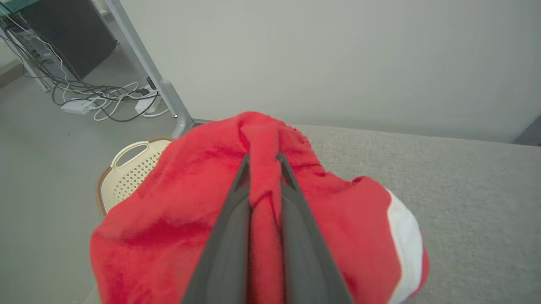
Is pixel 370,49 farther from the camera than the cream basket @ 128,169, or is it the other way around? The cream basket @ 128,169 is further.
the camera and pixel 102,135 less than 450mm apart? No.
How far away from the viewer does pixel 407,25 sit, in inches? Around 14.1in.
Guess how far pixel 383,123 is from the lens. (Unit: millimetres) Roughly 536mm.
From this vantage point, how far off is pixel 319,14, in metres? Estimated at 0.389m.
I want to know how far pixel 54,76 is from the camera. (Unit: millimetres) Approximately 1317mm.
